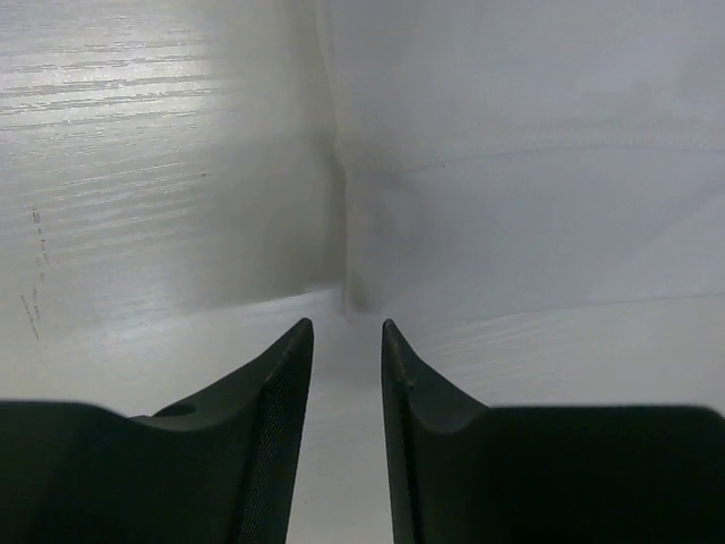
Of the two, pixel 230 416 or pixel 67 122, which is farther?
pixel 67 122

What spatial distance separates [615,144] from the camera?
165 mm

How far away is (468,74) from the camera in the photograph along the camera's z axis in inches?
5.65

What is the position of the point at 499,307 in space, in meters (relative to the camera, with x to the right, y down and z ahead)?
(0.058, 0.013, 0.185)

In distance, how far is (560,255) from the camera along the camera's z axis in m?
0.181

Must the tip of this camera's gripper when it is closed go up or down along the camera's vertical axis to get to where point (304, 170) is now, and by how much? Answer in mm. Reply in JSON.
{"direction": "up", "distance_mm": 51}

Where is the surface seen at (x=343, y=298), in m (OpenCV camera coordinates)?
(-0.007, 0.009, 0.168)

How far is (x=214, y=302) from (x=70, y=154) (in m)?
0.062

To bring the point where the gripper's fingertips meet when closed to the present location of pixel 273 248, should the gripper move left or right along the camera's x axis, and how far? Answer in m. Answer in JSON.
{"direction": "left", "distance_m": 0.024}

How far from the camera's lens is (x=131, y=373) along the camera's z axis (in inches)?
6.36

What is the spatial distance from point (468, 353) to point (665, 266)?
0.097 m

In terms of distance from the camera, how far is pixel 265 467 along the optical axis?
0.261 feet

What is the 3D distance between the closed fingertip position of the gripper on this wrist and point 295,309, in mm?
25

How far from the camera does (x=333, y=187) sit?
150mm

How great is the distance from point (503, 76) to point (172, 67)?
103 mm

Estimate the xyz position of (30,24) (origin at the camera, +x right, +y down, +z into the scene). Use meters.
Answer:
(-0.086, -0.066, 0.115)

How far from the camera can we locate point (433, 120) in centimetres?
14.7

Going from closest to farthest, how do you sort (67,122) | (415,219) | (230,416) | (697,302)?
(230,416)
(67,122)
(415,219)
(697,302)

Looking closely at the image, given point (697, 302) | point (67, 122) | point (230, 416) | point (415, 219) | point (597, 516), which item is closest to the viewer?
point (597, 516)

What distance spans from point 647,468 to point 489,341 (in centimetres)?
16.5

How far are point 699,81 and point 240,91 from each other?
16.4cm

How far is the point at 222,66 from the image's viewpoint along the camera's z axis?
12.8 centimetres

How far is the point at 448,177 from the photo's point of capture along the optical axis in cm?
15.7

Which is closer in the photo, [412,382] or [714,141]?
[412,382]

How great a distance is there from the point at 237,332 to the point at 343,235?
2.10 inches

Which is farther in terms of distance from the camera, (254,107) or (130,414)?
(130,414)

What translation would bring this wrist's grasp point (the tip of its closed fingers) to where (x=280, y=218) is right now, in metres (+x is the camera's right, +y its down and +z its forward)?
(-0.021, -0.036, 0.001)
